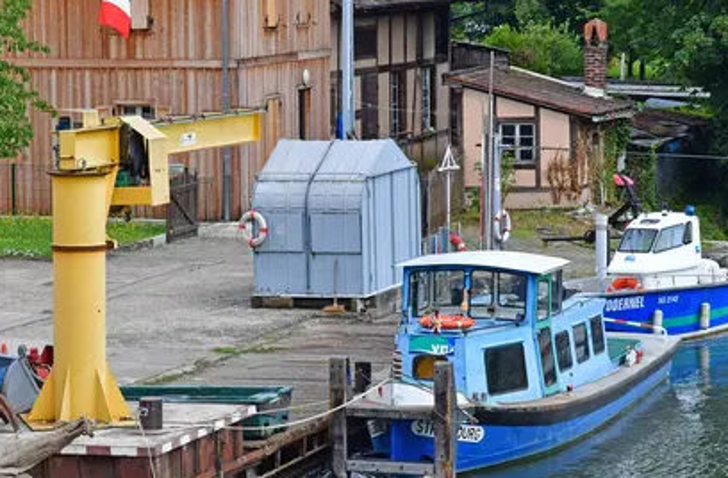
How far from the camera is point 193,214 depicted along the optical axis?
4617cm

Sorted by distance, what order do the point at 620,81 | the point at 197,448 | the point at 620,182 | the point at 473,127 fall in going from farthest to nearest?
1. the point at 620,81
2. the point at 473,127
3. the point at 620,182
4. the point at 197,448

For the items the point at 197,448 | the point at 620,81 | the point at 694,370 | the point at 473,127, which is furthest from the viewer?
the point at 620,81

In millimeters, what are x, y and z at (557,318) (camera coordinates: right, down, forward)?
(2893, 1186, 29809)

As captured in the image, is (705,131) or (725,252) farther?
(705,131)

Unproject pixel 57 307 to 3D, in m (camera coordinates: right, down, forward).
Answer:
(-3.79, 0.85, 24.62)

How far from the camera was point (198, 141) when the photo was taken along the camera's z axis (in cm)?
2676

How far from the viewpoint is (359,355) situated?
33.2 m

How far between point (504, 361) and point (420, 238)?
11953 mm

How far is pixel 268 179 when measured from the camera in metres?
37.6

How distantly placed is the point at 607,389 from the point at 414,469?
17.1 ft

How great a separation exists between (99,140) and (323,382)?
7.36 m

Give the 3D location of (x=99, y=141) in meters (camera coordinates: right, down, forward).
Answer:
(-3.33, -1.22, 24.93)

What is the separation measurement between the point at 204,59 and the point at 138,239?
194 inches

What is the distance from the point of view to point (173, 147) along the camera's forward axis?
26.0 meters

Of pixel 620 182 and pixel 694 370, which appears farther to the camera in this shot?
pixel 620 182

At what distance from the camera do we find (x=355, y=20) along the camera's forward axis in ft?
173

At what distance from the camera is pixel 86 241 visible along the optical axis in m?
24.5

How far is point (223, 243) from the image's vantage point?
148 feet

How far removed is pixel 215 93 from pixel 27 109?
474 centimetres

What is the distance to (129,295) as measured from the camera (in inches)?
1510

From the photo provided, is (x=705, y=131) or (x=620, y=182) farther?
(x=705, y=131)

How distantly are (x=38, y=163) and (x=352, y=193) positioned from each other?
43.3ft
